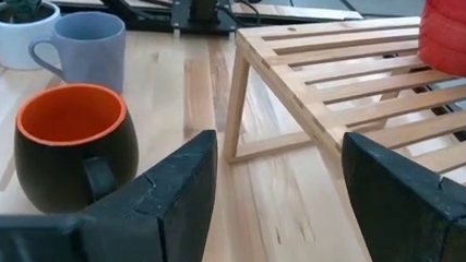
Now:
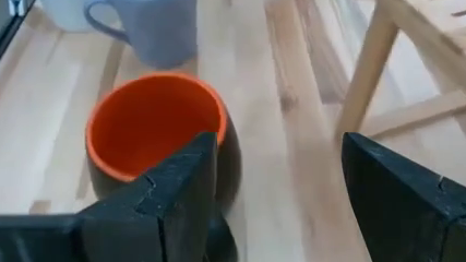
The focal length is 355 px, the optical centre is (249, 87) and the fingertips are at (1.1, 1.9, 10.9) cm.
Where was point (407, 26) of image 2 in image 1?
[250, 59]
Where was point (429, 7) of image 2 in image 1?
[260, 44]
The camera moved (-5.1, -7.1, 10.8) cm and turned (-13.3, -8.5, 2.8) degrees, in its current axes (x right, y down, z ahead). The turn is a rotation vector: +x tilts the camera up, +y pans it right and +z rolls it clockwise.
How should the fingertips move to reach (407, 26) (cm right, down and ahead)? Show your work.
In image 1: (250, 59)
Lens distortion: small
With the camera's turn undone = (250, 59) rotated by (13.3, 8.5, -2.8) degrees = (301, -29)
Shift in x = 301 - 407 = -106 px
Pixels from centre = 301 - 249 = 52 px
Depth = (focal length · move right - pixels from centre · move ahead) / shift = (355 · (-5.1) - 52 · 10.8) / (-106) = (-1810.5 - 561.6) / (-106) = -2372.1 / (-106) = 22.4 cm
Right of the camera = (x - centre x) · depth / focal length = (407 - 249) · 22.4 / 355 = 10.0 cm
Down from the camera = (y - centre y) · depth / focal length = (26 - 87) · 22.4 / 355 = -3.8 cm
Offset = (right, down, depth) - fingertips = (10.0, -3.8, 22.4) - (1.1, 1.9, 10.9) = (8.9, -5.7, 11.5) cm
Would closing now pinch that exact spot? no
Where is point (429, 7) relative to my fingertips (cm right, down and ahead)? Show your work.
In image 1: (260, 44)
Lens distortion: small
With the camera's turn undone = (260, 44) rotated by (13.3, 8.5, -2.8) degrees = (311, -47)
Shift in x = 311 - 429 = -118 px
Pixels from centre = 311 - 249 = 62 px
Depth = (focal length · move right - pixels from centre · move ahead) / shift = (355 · (-5.1) - 62 · 10.8) / (-118) = (-1810.5 - 669.6) / (-118) = -2480.1 / (-118) = 21.0 cm
Right of the camera = (x - centre x) · depth / focal length = (429 - 249) · 21.0 / 355 = 10.6 cm
Down from the camera = (y - centre y) · depth / focal length = (7 - 87) · 21.0 / 355 = -4.7 cm
Offset = (right, down, depth) - fingertips = (10.6, -4.7, 21.0) - (1.1, 1.9, 10.9) = (9.5, -6.6, 10.1) cm
Would closing now pinch that exact spot? no
